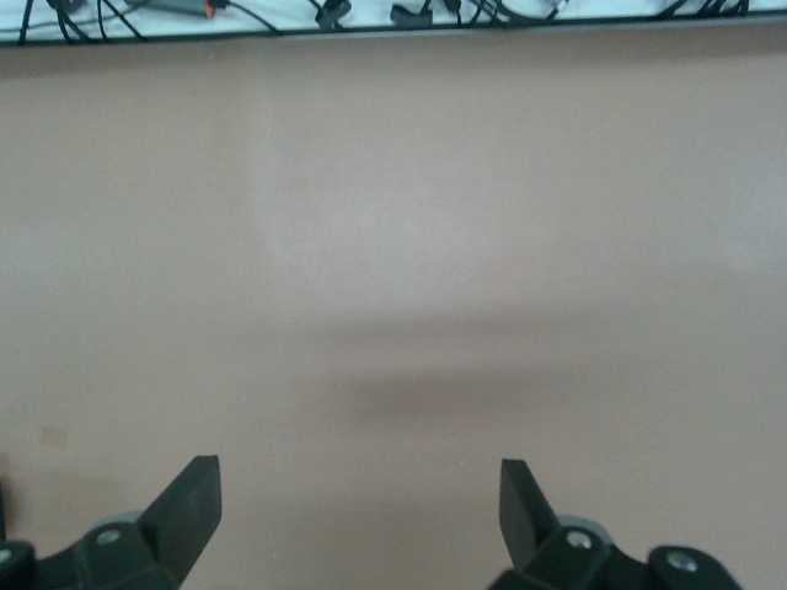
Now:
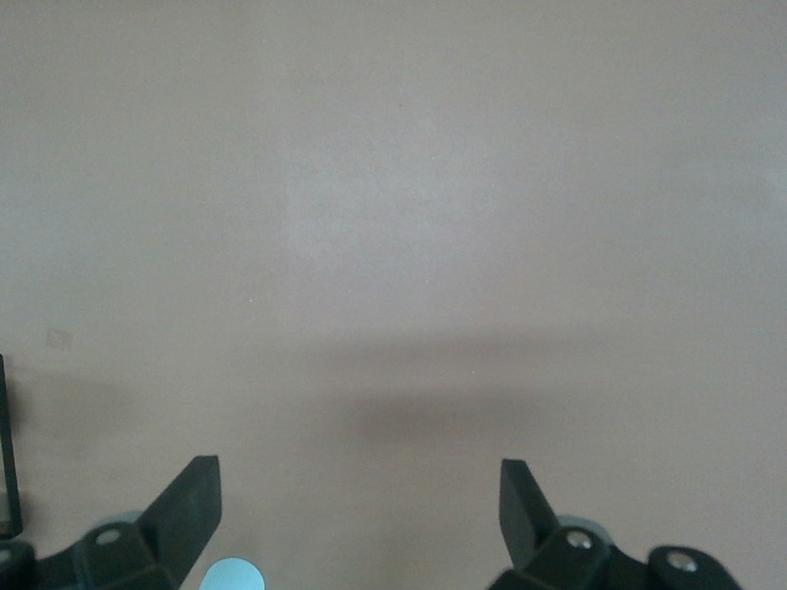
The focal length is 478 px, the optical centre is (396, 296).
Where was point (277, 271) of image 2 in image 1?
[270, 369]
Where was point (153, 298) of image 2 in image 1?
[149, 396]
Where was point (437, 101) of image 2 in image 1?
[423, 205]
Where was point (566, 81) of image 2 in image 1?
[548, 184]
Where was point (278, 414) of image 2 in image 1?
[273, 508]
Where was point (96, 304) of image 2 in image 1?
[93, 403]
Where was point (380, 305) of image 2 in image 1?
[372, 401]
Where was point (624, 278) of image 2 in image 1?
[608, 371]
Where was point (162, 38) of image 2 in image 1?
[157, 147]
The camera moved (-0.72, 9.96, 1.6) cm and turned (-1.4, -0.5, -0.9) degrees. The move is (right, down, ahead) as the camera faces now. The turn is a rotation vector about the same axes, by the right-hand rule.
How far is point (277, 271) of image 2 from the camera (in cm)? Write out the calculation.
Same point in image 1: (270, 369)
Lens distortion: small
Without the rotation = (270, 369) rotated by (1.4, 0.5, 0.9) degrees = (274, 355)
Disparity in y = 355 - 271 = 84 px
Pixels from centre = 355 - 296 = 59 px
Depth = (focal length × move down - pixels from centre × move ahead) / disparity = (478 × 9.96 - 59 × 1.6) / 84 = (4760.88 - 94.4) / 84 = 4666.48 / 84 = 55.6 cm
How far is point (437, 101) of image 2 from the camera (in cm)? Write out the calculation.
Same point in image 1: (423, 205)
Lens distortion: small
Without the rotation = (423, 205) rotated by (1.4, 0.5, 0.9) degrees = (429, 193)
Disparity in y = 193 - 101 = 92 px
Pixels from centre = 193 - 296 = -103 px
Depth = (focal length × move down - pixels from centre × move ahead) / disparity = (478 × 9.96 - (-103) × 1.6) / 92 = (4760.88 - (-164.8)) / 92 = 4925.68 / 92 = 53.5 cm
